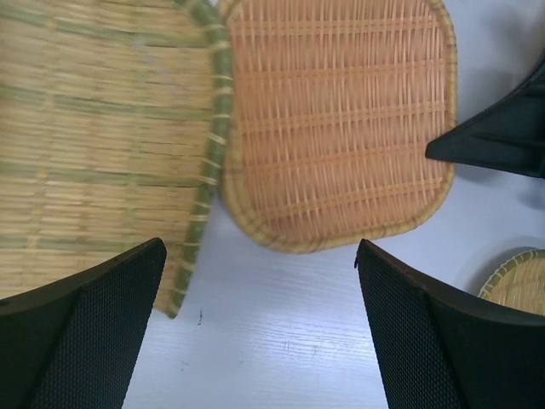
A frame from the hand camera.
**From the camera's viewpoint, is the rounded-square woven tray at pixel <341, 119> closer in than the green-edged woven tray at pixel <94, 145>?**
No

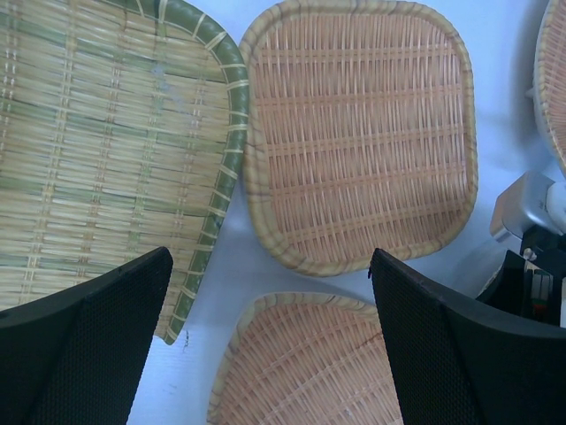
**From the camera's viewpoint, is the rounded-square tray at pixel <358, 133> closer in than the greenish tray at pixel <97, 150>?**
No

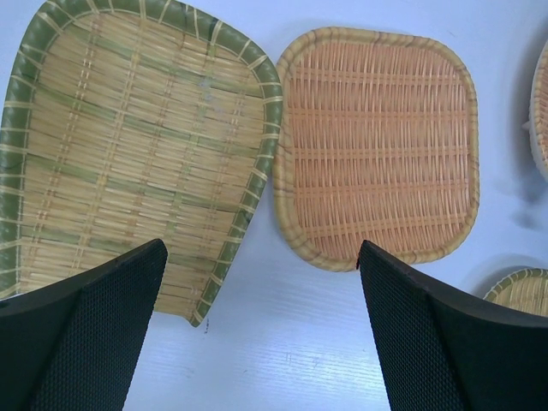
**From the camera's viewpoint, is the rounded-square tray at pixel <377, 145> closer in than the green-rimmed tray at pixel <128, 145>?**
No

